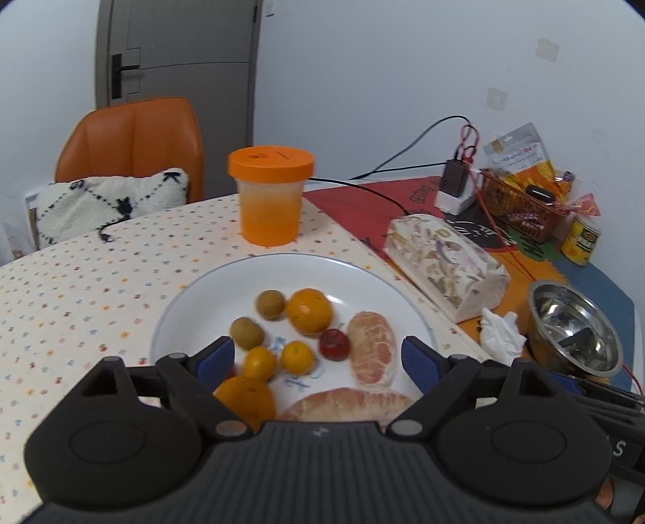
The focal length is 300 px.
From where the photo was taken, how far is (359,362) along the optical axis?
0.218 metres

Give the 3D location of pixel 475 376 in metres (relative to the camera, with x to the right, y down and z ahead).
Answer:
(0.050, 0.034, 0.083)

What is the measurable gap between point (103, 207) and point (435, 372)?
2.564ft

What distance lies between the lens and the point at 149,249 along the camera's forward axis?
0.334m

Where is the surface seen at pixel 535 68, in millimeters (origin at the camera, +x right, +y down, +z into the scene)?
(492, -459, 431)

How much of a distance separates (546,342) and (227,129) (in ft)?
5.621

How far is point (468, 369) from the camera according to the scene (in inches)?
3.45

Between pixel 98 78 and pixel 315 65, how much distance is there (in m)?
1.039

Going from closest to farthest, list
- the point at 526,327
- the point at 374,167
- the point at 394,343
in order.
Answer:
the point at 394,343, the point at 526,327, the point at 374,167

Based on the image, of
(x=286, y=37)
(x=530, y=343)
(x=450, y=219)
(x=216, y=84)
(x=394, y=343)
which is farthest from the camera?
(x=216, y=84)

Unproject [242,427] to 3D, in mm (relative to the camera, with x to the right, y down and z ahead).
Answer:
(-18, 36, 60)

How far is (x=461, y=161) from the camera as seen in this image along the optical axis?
49.0cm

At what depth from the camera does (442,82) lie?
0.654m

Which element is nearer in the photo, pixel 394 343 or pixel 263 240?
pixel 394 343

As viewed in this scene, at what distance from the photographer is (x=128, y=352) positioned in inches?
8.36

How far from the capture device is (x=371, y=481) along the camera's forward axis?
0.144 feet

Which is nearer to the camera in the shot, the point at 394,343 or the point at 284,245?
the point at 394,343

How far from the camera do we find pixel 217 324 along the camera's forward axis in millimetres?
237

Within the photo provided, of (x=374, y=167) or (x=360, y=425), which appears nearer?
(x=360, y=425)

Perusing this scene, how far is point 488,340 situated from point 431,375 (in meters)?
0.169

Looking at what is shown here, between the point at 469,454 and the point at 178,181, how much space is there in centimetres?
75.9

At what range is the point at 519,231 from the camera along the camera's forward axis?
1.696 ft

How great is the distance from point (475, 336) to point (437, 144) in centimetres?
66.3
